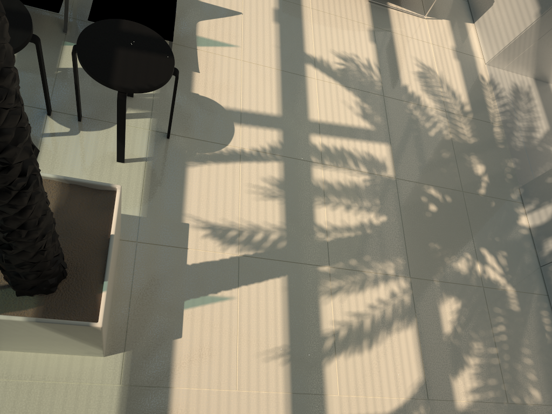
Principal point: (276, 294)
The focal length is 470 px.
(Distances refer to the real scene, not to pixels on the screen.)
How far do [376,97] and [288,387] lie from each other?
3.49m

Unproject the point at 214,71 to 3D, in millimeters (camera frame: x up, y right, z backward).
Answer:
(2210, -612, -4657)

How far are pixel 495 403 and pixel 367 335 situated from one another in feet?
4.28

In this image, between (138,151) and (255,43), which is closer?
(138,151)

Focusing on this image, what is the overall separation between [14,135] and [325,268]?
285cm

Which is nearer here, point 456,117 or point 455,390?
point 455,390

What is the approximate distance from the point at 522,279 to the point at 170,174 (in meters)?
3.63

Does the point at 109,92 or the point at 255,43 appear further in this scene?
the point at 255,43

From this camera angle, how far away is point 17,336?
284 cm

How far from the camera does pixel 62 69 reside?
4.12 meters

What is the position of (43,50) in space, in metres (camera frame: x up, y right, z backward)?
(2.15, -2.04, -4.14)

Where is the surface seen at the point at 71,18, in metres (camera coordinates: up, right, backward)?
(2.58, -1.90, -4.38)

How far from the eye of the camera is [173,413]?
3277 mm

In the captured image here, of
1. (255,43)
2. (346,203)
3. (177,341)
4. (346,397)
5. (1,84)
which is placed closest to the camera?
(1,84)

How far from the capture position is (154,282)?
142 inches

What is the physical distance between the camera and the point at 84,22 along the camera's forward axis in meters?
4.40

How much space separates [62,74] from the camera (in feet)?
13.5

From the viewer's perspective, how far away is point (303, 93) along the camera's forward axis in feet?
16.1

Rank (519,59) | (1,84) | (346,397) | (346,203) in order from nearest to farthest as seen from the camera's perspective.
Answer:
(1,84) < (346,397) < (346,203) < (519,59)

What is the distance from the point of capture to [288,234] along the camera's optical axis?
4160 mm

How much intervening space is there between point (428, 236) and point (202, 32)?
10.2ft

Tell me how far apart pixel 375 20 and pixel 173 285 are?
14.6ft

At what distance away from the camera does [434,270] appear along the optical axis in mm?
4514
